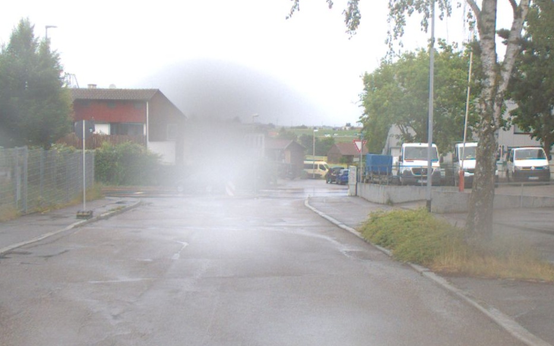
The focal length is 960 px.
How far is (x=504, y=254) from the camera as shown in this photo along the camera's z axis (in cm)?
1478

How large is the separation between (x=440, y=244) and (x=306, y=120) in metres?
41.3

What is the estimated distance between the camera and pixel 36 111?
44562mm

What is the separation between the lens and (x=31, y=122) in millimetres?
43899

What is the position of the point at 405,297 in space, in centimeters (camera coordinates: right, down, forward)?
(162, 149, 1200)

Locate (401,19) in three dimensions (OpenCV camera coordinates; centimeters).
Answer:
(211, -249, 1618)

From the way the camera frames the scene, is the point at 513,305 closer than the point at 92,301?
Yes

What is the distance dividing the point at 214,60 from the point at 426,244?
47.2 m

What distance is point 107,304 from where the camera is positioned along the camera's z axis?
11359mm

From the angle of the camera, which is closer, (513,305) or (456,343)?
(456,343)

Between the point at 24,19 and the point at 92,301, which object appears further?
the point at 24,19

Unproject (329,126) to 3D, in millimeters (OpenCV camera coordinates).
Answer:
(3174, -2627, 57117)

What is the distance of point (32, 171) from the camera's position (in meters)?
32.9

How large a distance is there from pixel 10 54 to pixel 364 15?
32480 millimetres

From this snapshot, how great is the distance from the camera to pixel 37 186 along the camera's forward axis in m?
33.7

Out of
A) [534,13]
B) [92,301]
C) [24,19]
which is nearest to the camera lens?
[92,301]

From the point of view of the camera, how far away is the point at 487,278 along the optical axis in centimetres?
1347

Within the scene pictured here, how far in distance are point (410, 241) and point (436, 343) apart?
9.17 metres

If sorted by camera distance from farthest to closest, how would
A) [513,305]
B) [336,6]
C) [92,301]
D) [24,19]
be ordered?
[24,19], [336,6], [92,301], [513,305]

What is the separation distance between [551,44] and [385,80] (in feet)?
135

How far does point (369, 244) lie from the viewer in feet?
66.8

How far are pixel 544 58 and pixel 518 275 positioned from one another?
14.1 feet

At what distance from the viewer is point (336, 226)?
26.6 m
